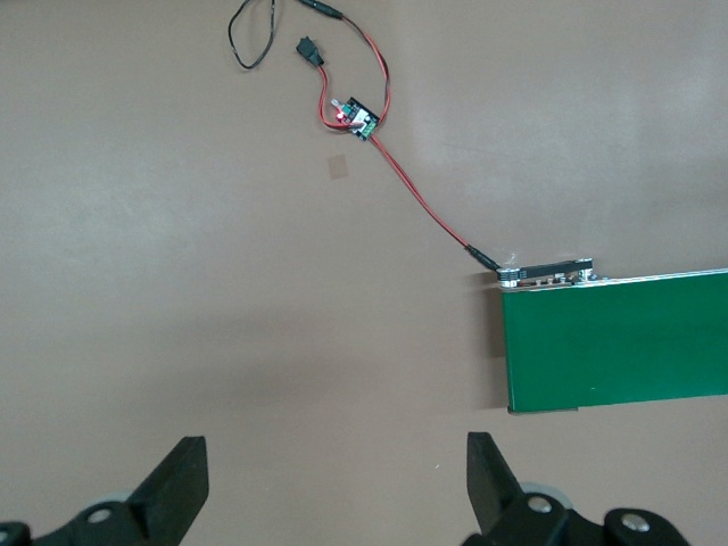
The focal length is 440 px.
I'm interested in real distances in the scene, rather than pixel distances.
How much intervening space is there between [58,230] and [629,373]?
2.524 ft

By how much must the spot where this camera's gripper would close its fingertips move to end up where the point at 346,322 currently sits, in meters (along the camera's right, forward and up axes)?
(-0.019, 0.440, 0.001)

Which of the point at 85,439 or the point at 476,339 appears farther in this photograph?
the point at 85,439

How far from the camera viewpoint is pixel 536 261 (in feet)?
1.907

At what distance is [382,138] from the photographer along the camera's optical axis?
0.574 m

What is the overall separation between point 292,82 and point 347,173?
137 mm

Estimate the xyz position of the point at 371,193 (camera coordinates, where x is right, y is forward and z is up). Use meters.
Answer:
(0.005, 0.583, 0.111)

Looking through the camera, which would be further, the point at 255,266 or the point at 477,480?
the point at 255,266

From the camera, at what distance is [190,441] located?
0.472 ft

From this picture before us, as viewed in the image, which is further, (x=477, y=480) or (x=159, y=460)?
(x=159, y=460)

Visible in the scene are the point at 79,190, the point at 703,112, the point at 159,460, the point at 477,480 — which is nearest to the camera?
the point at 477,480

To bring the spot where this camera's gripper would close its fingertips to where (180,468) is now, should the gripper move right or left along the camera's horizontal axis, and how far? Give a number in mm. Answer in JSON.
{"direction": "left", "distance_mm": 45}

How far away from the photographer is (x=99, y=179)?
1.963 ft

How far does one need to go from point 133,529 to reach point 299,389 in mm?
532

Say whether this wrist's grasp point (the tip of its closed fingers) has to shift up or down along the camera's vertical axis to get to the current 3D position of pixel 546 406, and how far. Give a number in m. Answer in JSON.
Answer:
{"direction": "down", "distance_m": 0.093}

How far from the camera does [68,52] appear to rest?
0.580 metres

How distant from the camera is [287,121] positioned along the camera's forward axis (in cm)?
57.7

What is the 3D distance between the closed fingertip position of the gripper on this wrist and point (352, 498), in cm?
53.5

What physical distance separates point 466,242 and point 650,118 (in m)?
0.276

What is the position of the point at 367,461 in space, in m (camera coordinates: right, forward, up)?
(0.001, 0.626, -0.261)

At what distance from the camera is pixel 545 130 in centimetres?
56.2

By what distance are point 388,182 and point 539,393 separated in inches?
12.75

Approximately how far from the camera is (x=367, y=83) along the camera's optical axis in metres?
0.567

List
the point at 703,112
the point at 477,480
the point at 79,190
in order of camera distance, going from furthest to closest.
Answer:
the point at 79,190
the point at 703,112
the point at 477,480

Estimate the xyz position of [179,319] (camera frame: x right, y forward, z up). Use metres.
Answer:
(-0.264, 0.616, -0.058)

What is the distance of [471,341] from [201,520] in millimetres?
477

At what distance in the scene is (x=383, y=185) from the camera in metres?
0.581
